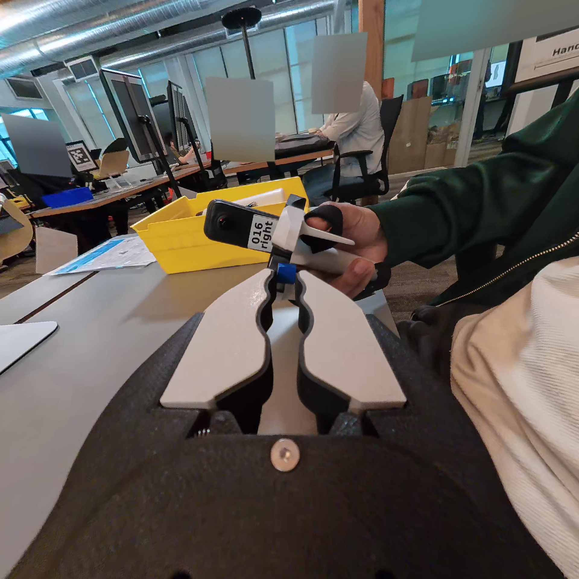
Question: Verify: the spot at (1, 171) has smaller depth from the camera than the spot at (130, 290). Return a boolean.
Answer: False

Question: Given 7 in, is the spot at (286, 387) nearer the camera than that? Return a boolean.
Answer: False

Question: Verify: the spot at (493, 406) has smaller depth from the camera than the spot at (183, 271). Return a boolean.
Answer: True

